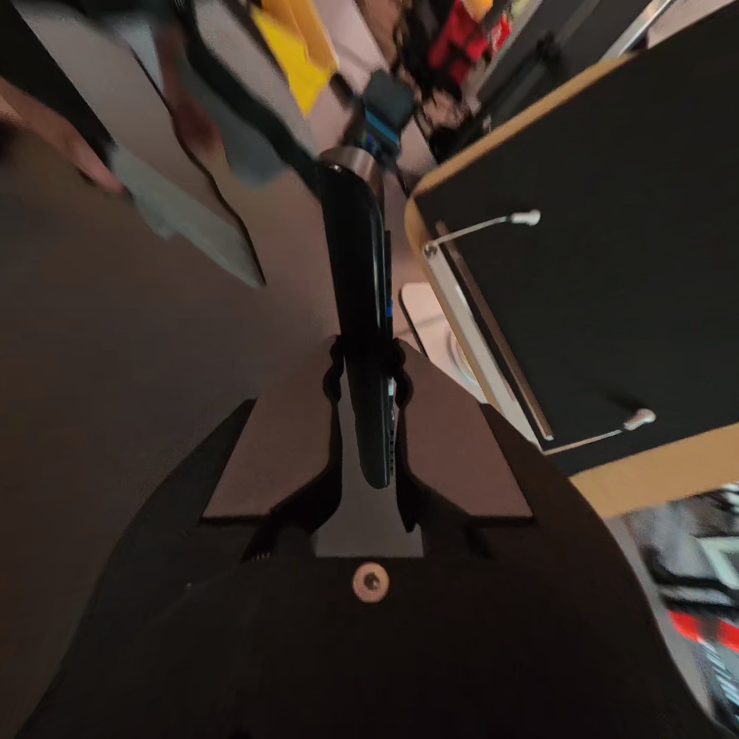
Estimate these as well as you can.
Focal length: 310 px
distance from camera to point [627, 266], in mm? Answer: It's roughly 247 millimetres from the lens.
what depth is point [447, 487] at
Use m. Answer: Close to 0.069 metres.
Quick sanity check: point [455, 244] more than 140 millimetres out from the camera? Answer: yes
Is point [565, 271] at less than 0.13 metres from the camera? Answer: no
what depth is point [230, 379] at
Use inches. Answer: About 8.8 inches from the camera.
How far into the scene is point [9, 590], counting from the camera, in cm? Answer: That's 13.2 centimetres.
